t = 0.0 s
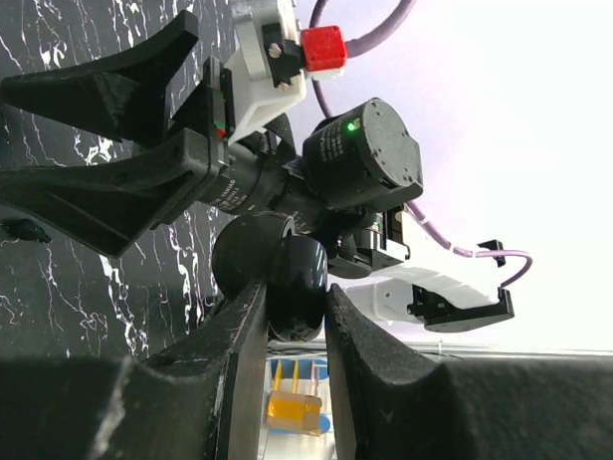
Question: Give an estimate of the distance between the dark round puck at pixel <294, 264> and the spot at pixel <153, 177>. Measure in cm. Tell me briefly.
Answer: About 9.0cm.

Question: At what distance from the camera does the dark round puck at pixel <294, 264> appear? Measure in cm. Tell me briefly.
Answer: About 12.9cm.

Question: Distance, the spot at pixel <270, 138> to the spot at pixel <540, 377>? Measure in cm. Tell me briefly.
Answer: Close to 23.1cm.

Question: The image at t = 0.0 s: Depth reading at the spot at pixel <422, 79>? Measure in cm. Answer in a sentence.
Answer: Its depth is about 77.9cm.

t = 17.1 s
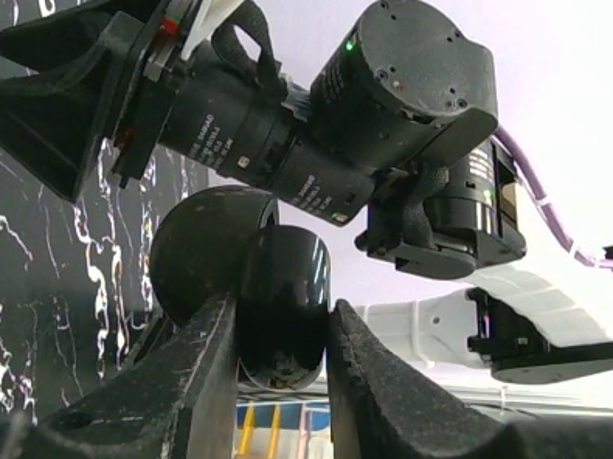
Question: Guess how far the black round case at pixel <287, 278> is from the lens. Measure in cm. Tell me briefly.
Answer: 14.0cm.

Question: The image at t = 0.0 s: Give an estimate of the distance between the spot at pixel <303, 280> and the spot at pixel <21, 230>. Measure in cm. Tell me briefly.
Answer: About 20.4cm.

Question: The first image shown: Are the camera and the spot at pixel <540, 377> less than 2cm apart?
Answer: No

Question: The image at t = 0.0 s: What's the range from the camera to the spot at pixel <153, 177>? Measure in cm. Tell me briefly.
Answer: About 17.8cm.

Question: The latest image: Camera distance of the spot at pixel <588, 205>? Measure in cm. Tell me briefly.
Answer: Close to 84.6cm.

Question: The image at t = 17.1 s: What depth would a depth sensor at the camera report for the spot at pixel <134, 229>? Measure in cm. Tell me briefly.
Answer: Roughly 56.1cm from the viewpoint.

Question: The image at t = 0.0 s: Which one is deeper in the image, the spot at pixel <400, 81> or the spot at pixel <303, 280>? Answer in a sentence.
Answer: I'd go with the spot at pixel <400, 81>.

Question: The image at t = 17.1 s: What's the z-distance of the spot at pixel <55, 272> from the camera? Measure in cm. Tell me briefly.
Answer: Close to 41.0cm.

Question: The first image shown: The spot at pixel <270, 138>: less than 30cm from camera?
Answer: Yes

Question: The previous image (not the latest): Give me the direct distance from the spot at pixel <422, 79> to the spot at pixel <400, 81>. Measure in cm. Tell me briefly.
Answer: Close to 4.3cm.

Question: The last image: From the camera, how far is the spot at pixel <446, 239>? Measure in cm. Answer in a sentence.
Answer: That's 31.6cm.

